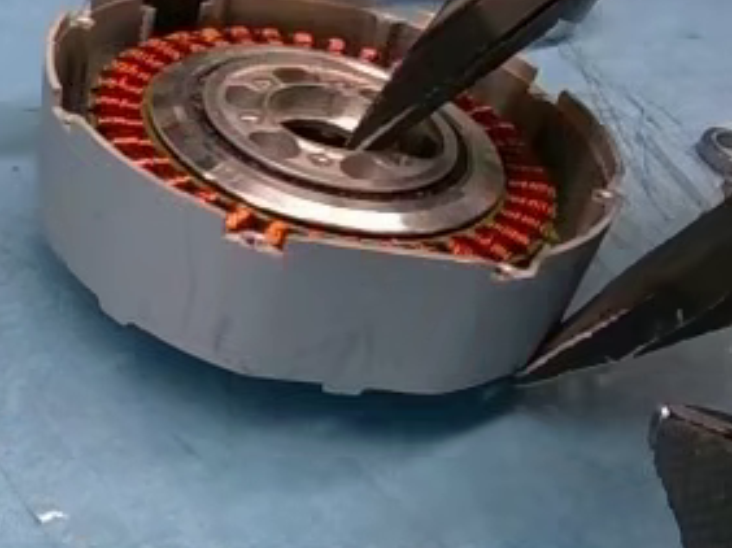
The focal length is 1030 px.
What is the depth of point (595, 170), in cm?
16.5
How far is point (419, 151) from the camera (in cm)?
16.6
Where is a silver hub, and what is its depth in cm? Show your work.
Pixel: (258, 118)
Edge pixels: (148, 105), (502, 176)
Span in the image = √((502 − 148)² + (176 − 105)²) = 361 px
Actual span ≈ 5.8 cm
Distance = focal length × actual span / span in the image = 1030 × 5.8 / 361 = 16.5 cm
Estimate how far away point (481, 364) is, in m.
0.151
